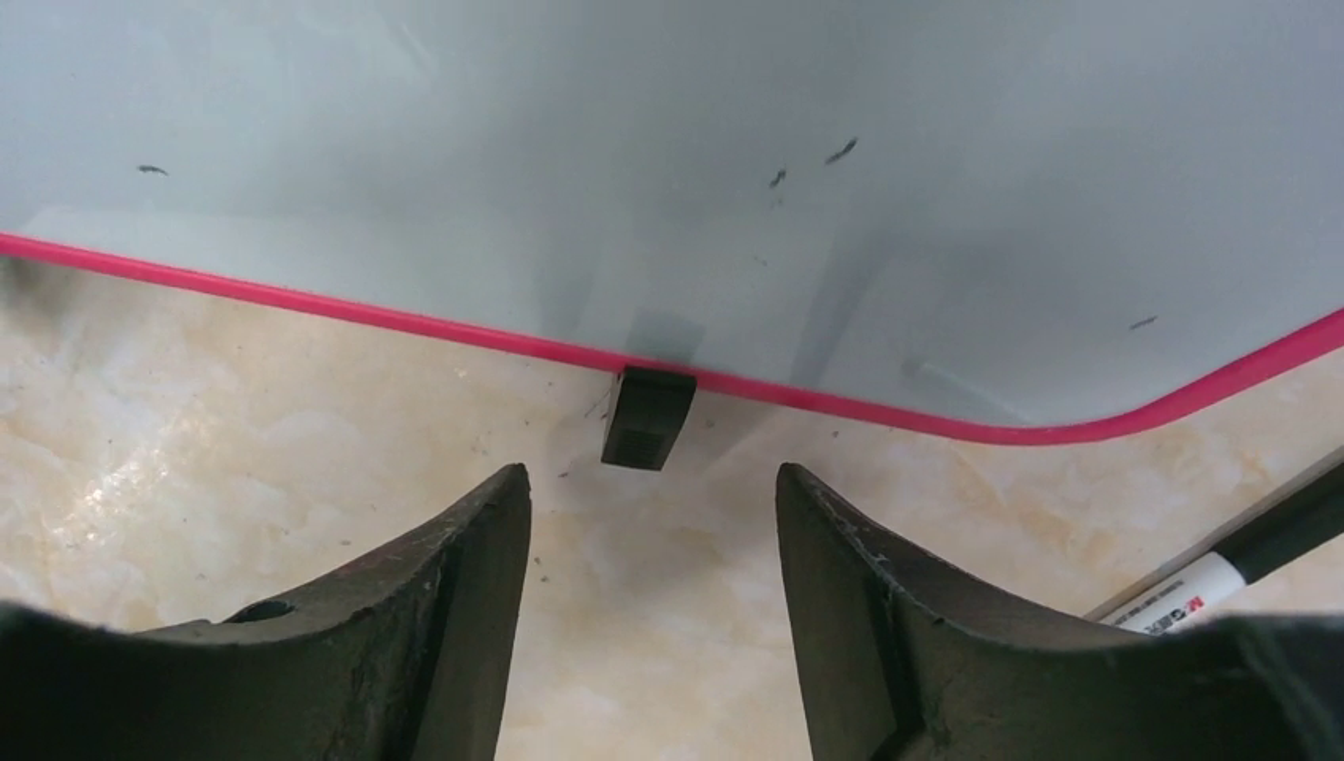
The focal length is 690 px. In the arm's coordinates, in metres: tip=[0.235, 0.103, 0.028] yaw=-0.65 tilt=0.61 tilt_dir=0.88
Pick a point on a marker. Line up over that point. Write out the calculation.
Marker: at (1300, 523)
Where the gripper would land: (653, 452)
Offset right in the image: about 0.161 m
Offset up in the image: about -0.016 m
Image right, in the arm's axes = (cos(yaw), sin(yaw)) = (cos(-0.65), sin(-0.65)) = (0.796, -0.605)
Image up, in the arm's axes = (-sin(yaw), cos(yaw)) = (0.605, 0.796)
Move = offset right * image right + offset up * image up = 0.161 * (0.796, -0.605) + (-0.016) * (0.605, 0.796) = (0.118, -0.110) m
Goal = tip + move = (0.235, 0.103) + (0.118, -0.110) = (0.353, -0.007) m
Length of the move = sqrt(0.118^2 + (-0.110)^2) = 0.161 m
Lined up already (within 0.02 m)? 0.161 >= 0.02, so no
